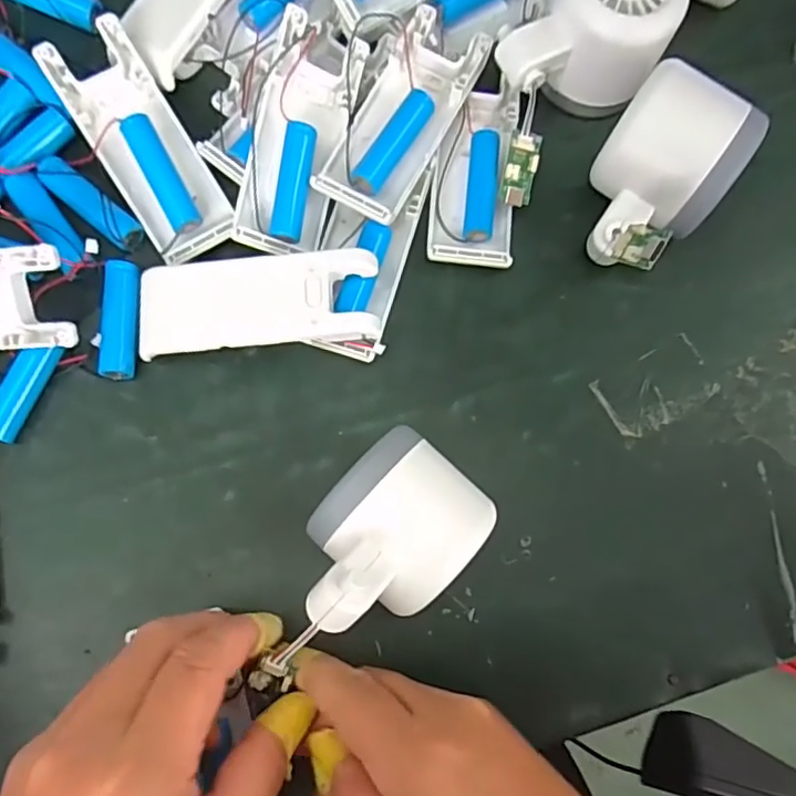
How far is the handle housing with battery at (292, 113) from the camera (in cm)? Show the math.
Edges: (324, 29), (267, 252)
Actual size: about 10.3 cm
Apparent size = sqrt((324 - 267)^2 + (252 - 29)^2) = 230 px
Focal length: about 650 px
Depth = focal length * actual size / apparent size = 650 * 10.3 / 230 = 29.1 cm
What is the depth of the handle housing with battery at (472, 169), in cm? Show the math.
Edges: (475, 91), (469, 266)
Actual size: about 8.3 cm
Apparent size = sqrt((475 - 469)^2 + (266 - 91)^2) = 175 px
Depth = focal length * actual size / apparent size = 650 * 8.3 / 175 = 30.8 cm
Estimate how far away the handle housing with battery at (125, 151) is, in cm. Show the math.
Edges: (48, 43), (184, 263)
Actual size: about 11.4 cm
Apparent size = sqrt((184 - 48)^2 + (263 - 43)^2) = 259 px
Depth = focal length * actual size / apparent size = 650 * 11.4 / 259 = 28.6 cm
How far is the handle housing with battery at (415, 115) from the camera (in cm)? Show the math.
Edges: (480, 33), (370, 219)
Actual size: about 10.0 cm
Apparent size = sqrt((480 - 370)^2 + (219 - 33)^2) = 216 px
Depth = focal length * actual size / apparent size = 650 * 10.0 / 216 = 30.1 cm
